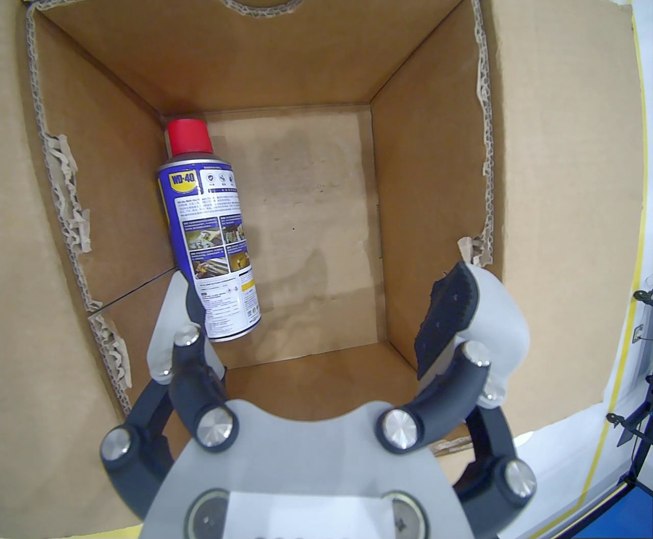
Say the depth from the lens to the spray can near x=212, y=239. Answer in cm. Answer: The camera is 20.2 cm from the spray can near x=212, y=239.
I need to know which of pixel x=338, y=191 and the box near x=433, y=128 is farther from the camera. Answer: The more distant is pixel x=338, y=191.
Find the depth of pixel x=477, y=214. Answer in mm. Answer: I'd estimate 148 mm.
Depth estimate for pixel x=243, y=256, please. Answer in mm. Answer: Pixel x=243, y=256 sits about 223 mm away.
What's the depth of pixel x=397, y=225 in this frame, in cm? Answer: The depth is 25.1 cm.
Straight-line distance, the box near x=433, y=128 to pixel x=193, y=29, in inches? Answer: 6.5 in
